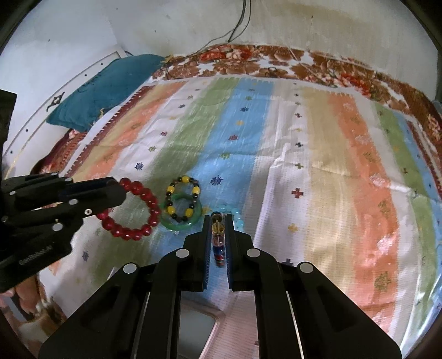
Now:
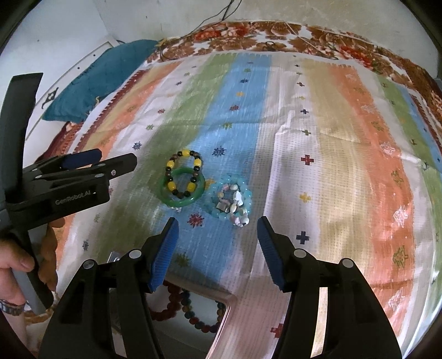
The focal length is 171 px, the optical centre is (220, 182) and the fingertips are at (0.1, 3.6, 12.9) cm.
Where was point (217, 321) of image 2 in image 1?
[206, 334]
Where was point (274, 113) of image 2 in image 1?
[270, 145]
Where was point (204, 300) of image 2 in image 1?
[195, 314]
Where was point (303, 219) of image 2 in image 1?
[289, 248]
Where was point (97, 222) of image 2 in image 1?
[98, 236]
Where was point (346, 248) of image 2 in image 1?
[328, 274]
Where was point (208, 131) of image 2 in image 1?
[207, 160]
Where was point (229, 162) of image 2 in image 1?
[225, 192]
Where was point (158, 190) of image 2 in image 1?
[158, 212]
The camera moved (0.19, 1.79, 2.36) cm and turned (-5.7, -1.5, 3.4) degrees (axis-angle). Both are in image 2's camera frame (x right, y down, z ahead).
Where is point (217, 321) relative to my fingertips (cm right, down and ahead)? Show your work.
Same point in image 1: (206, 334)
Lens distortion: too large to triangulate
Depth: about 15.1 cm
Right of the camera: about -0.4 cm
Down from the camera: about 16.3 cm
From the fingertips = (right, down, depth) - fingertips = (-0.4, 16.3, 15.1) - (0.1, 3.6, 12.9) = (-0.5, 12.7, 2.2) cm
If I closed now, would that point be between the fingertips? no
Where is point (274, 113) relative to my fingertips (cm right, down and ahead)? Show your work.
Same point in image 1: (270, 145)
Lens distortion: too large to triangulate
Depth: about 29.4 cm
Right of the camera: about 10.2 cm
Down from the camera: about -13.0 cm
From the fingertips = (right, down, depth) - fingertips = (10.2, -13.0, 29.4) - (0.1, 3.6, 12.9) = (10.1, -16.6, 16.5) cm
If I closed now, would that point be between the fingertips? no
